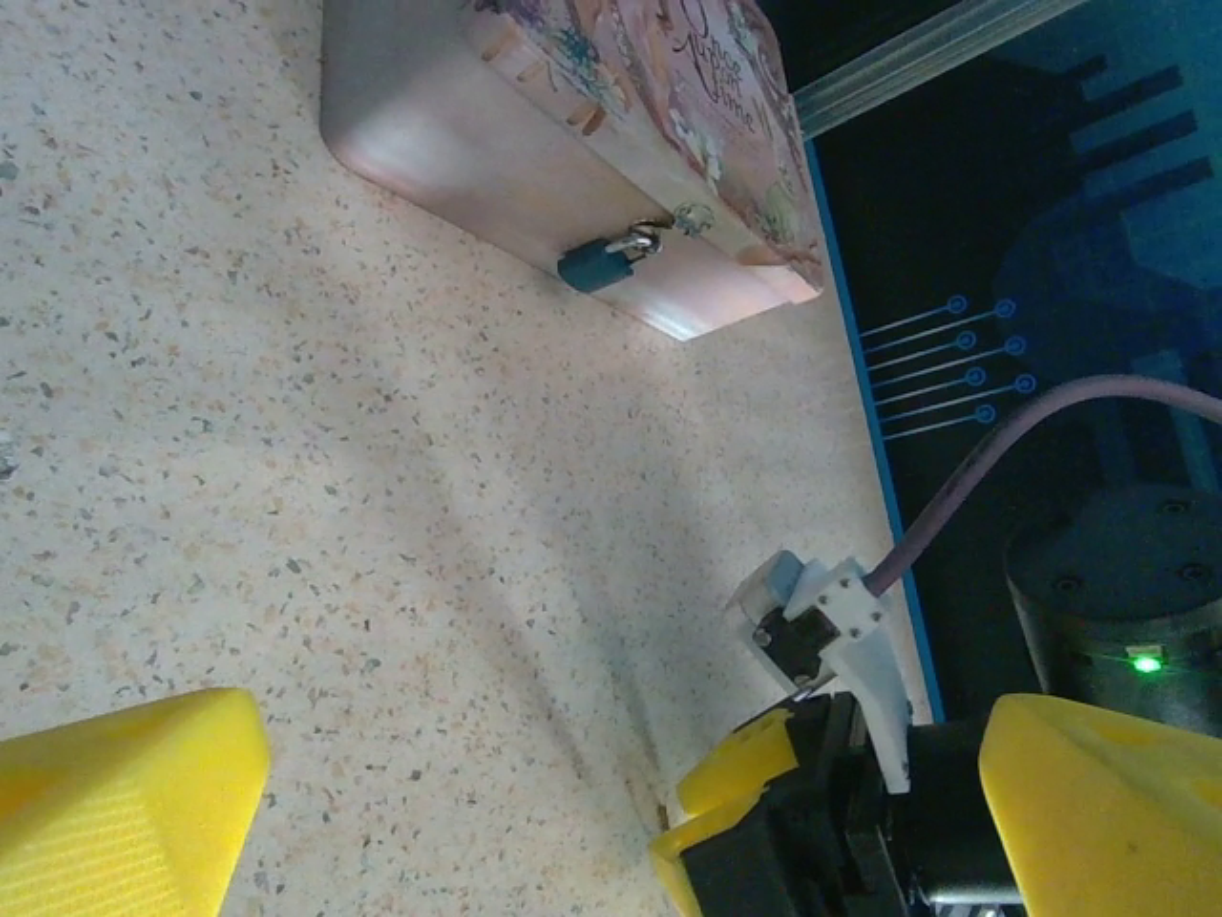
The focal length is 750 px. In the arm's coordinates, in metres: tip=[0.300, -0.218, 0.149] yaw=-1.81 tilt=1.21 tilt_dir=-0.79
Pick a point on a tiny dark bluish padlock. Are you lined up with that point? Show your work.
Tiny dark bluish padlock: pixel (600, 262)
Going straight down, the gripper lands at: (134, 762)
Error right in the image ≈ 0.116 m
Error up in the image ≈ 0.204 m
Image right, in the arm's axes = (cos(yaw), sin(yaw)) = (cos(-1.81), sin(-1.81)) = (-0.237, -0.972)
Image up, in the arm's axes = (-sin(yaw), cos(yaw)) = (0.972, -0.237)
Move = error right * image right + error up * image up = 0.116 * (-0.237, -0.972) + 0.204 * (0.972, -0.237) = (0.171, -0.161) m
Goal = tip + move = (0.300, -0.218) + (0.171, -0.161) = (0.471, -0.379) m
Distance to move = sqrt(0.171^2 + (-0.161)^2) = 0.235 m
Lined up (within 0.02 m)? 0.235 >= 0.02, so no
